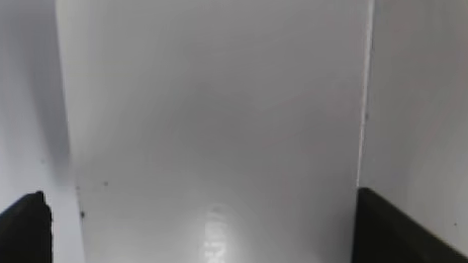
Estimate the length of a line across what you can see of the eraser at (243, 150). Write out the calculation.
Real size ≈ 6.3 cm
Endpoints: (71, 150), (358, 150)
Size in pixels = 358 − 71 = 287 px
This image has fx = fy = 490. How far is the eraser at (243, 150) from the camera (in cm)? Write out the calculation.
Depth = focal length × real size ÷ size in pixels = 490 × 6.3 ÷ 287 = 10.8 cm
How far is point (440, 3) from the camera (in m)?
0.133
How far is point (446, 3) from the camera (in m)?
0.133
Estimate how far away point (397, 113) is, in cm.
14.6
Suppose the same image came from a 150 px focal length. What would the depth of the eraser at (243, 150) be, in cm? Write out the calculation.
Depth = focal length × real size ÷ size in pixels = 150 × 6.3 ÷ 287 = 3.3 cm
